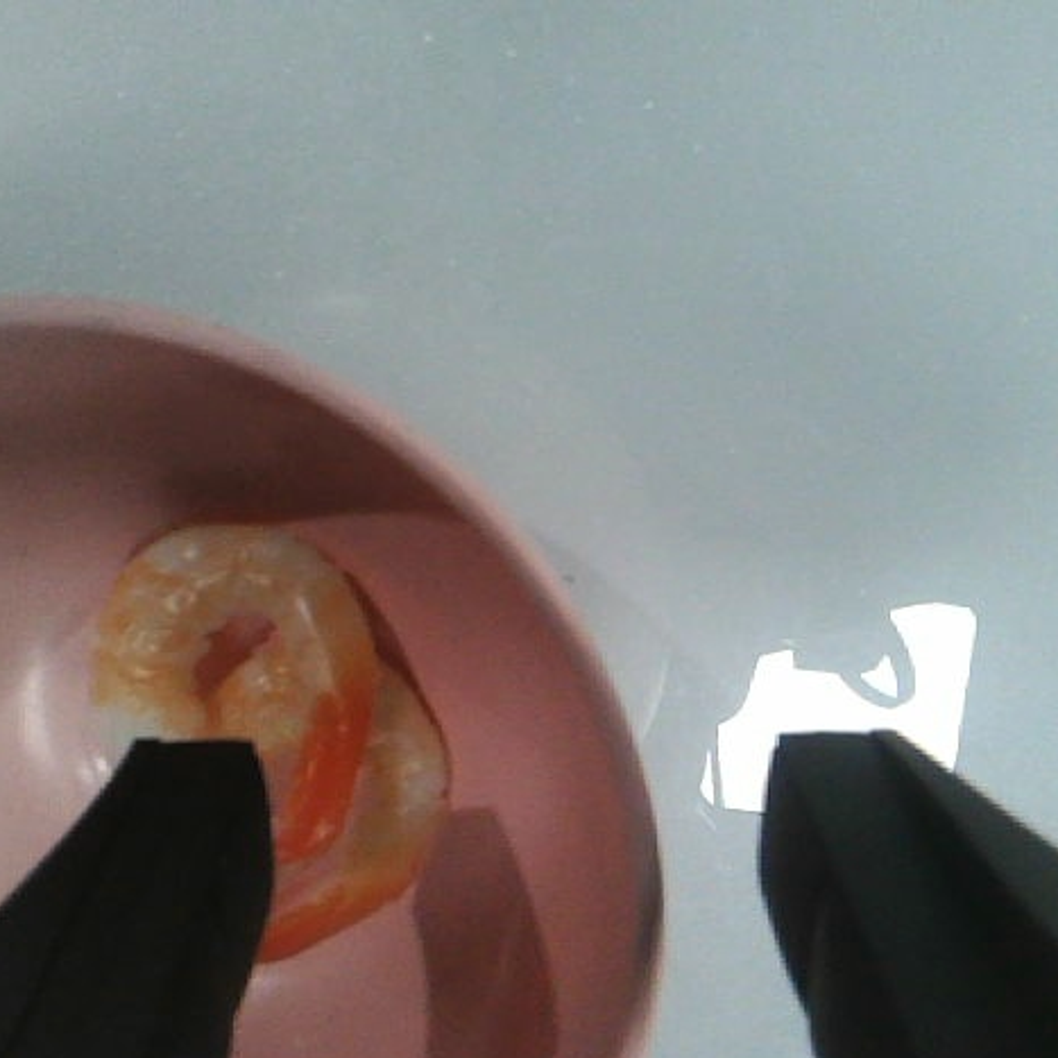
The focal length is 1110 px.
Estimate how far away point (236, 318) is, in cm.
17.2
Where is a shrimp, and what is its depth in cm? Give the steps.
Pixel: (234, 633)
Endpoints: (132, 560), (361, 763)
Size in the image = sqrt((361 - 132)^2 + (763 - 560)^2) = 306 px
Physical size: about 4.6 cm
Depth = focal length * physical size / size in the image = 1110 * 4.6 / 306 = 16.7 cm
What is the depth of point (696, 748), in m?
0.181
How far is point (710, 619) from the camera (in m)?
0.176
